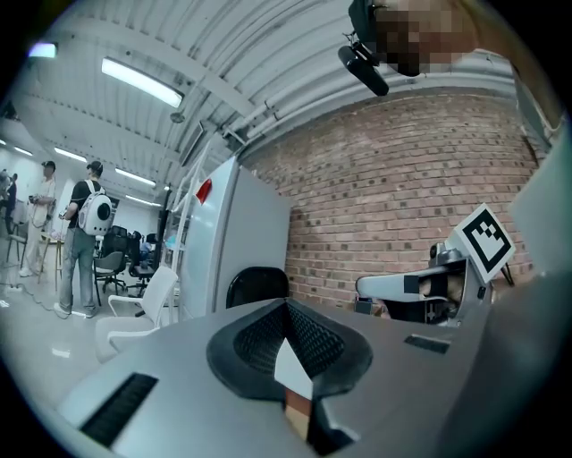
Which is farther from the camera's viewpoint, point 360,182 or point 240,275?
point 360,182

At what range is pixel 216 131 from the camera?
4.974 feet

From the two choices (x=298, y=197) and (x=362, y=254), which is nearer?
(x=362, y=254)

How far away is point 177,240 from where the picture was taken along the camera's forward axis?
2.725 ft

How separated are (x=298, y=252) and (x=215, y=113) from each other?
2192 mm

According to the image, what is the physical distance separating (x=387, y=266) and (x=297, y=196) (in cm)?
82.0

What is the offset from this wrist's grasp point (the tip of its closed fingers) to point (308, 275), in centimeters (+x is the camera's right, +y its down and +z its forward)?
(15.6, 25.7, 77.6)

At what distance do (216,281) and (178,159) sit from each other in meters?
3.007

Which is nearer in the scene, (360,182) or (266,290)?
(266,290)

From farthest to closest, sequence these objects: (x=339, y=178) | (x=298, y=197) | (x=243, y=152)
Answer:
(x=243, y=152) > (x=298, y=197) > (x=339, y=178)

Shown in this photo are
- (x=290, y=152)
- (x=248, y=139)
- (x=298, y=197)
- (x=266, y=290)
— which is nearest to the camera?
(x=266, y=290)

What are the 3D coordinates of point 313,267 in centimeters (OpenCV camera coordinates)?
(19.2, 25.3, 88.0)

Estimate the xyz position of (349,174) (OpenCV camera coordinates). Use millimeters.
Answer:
(453, -393, 861)

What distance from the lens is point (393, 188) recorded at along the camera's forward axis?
0.660m

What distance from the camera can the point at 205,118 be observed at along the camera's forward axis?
150.0 cm

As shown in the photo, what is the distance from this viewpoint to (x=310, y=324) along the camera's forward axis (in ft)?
0.237

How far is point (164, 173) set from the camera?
2.683m

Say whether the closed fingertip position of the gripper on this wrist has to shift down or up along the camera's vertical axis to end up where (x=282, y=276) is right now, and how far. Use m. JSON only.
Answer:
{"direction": "down", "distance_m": 0.236}

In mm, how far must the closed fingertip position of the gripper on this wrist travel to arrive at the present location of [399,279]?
111

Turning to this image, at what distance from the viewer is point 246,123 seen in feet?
4.271

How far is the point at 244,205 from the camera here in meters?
0.681

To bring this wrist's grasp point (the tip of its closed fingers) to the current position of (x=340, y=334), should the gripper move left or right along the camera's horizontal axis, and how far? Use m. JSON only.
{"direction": "right", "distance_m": 0.019}

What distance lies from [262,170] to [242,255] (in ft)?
3.997

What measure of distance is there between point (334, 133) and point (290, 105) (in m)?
0.565

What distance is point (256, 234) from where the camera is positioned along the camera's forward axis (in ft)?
2.411

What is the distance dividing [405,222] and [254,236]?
33.07 inches

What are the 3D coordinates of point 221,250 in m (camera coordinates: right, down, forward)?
(-0.285, 0.092, 0.572)
